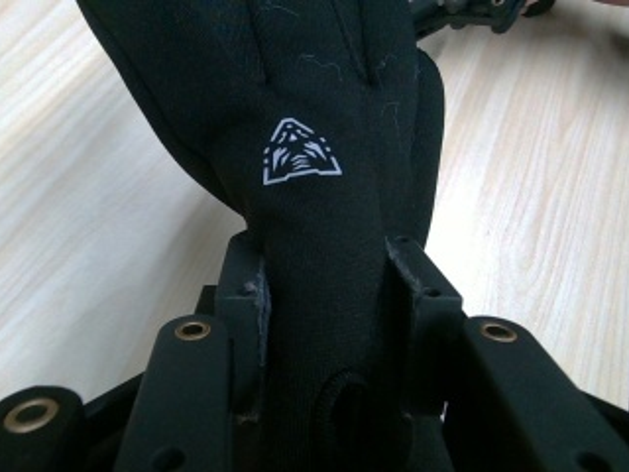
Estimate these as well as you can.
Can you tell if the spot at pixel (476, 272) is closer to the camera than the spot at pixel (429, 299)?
No.
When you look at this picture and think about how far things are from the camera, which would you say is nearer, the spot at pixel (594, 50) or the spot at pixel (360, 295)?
The spot at pixel (360, 295).
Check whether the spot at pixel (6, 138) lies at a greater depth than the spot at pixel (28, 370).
Yes.
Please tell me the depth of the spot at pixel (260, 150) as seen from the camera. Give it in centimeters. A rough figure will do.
Roughly 9 cm.
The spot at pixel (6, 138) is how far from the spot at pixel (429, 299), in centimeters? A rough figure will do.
Roughly 20 cm.
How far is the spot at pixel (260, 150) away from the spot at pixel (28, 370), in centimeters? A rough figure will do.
Roughly 13 cm.
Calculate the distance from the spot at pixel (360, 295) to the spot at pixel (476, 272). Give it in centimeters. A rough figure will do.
Roughly 16 cm.
